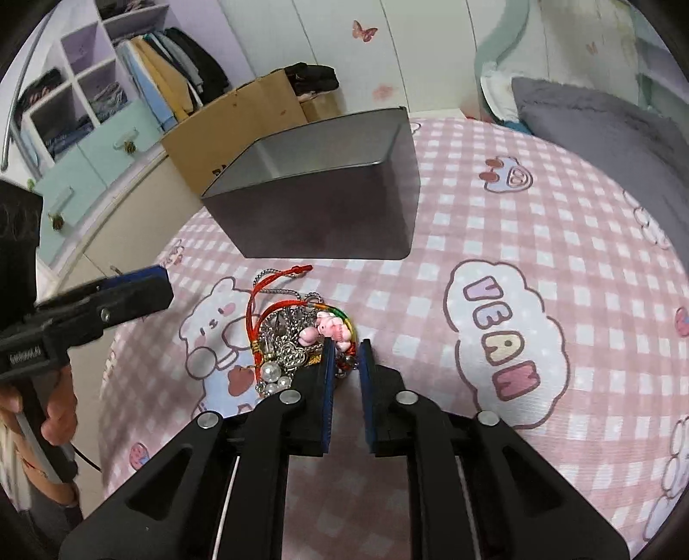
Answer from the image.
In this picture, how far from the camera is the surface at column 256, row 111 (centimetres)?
64.1 centimetres.
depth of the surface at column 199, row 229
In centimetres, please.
28.5 centimetres.
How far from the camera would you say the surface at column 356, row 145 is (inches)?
7.9 inches.
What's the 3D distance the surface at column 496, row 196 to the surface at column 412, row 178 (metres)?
0.068 metres.
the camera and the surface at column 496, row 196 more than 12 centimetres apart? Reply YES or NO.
YES.
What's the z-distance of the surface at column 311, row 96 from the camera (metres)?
0.925 metres.
